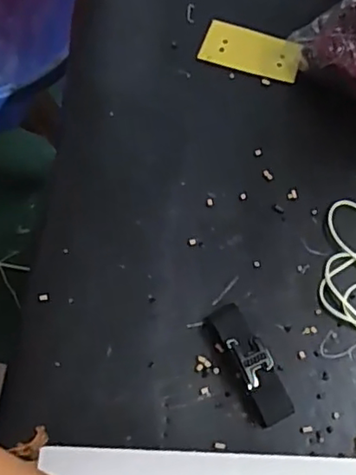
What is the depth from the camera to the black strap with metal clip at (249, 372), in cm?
32.2
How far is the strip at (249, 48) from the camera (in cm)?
41.9
